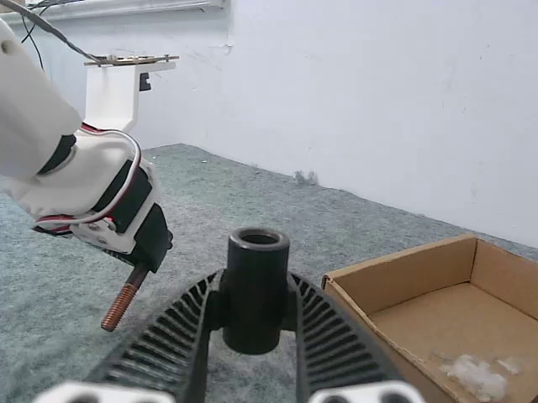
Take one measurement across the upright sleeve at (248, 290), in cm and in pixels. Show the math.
Real span ≈ 1.9 cm
Opposite edges: (223, 289), (287, 292)
Span in pixels = √((287 − 223)² + (292 − 289)²) = 64 px
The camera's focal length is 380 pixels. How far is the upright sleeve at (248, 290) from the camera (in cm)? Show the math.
Distance = focal length × real span / span in pixels = 380 × 1.9 / 64 = 11.3 cm
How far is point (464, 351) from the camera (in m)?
0.246
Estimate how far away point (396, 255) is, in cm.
27.3
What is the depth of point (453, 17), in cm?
42.3
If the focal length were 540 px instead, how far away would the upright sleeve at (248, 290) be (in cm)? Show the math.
Distance = focal length × real span / span in pixels = 540 × 1.9 / 64 = 16.0 cm
